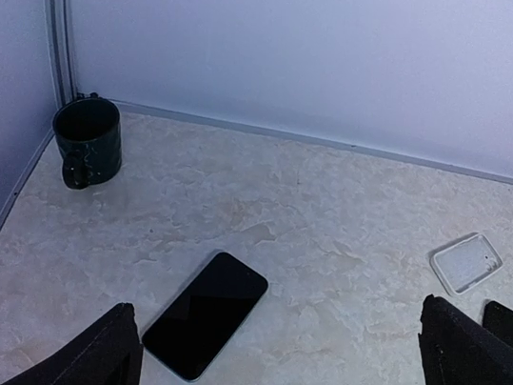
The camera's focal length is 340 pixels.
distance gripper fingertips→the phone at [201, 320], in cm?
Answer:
The phone at [201, 320] is 26.3 cm away.
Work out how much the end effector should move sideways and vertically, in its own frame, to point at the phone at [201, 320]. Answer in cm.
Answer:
Move the gripper 7.7 cm to the left and 20.4 cm down.
